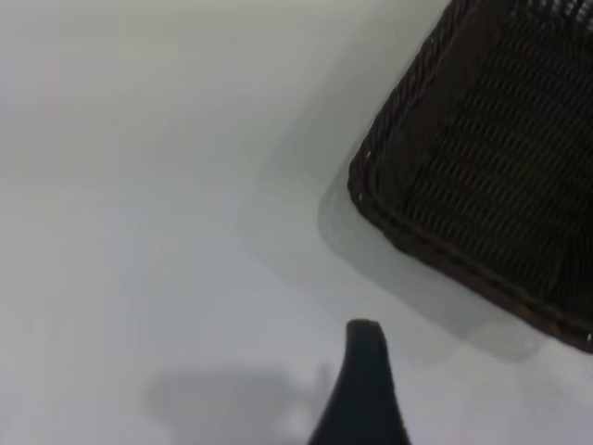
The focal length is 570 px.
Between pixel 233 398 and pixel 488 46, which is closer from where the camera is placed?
pixel 233 398

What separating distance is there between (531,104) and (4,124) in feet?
1.400

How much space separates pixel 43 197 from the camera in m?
0.442

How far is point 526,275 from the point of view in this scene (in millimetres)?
434

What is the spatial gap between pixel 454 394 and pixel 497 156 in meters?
0.189

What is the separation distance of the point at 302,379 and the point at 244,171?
16.9cm

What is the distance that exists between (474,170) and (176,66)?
0.260 meters

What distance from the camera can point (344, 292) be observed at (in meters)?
0.436

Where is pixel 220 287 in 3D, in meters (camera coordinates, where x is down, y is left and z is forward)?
(0.044, 0.063, 0.431)

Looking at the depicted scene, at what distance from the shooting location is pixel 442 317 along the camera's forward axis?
435 millimetres

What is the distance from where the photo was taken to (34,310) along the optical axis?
1.371ft

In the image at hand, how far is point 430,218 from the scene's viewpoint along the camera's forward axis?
17.31 inches

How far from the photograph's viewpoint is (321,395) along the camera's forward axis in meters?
0.414

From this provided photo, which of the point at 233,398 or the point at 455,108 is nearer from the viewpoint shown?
the point at 233,398

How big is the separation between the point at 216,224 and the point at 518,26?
0.311 m

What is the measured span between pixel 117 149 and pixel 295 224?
15.5 cm

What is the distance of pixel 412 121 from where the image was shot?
39.0 centimetres

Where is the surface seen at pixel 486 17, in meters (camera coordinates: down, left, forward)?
(-0.162, -0.140, 0.437)

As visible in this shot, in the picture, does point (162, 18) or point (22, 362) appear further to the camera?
point (162, 18)

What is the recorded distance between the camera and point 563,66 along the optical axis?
485 mm

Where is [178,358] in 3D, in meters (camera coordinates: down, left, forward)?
(0.094, 0.091, 0.415)
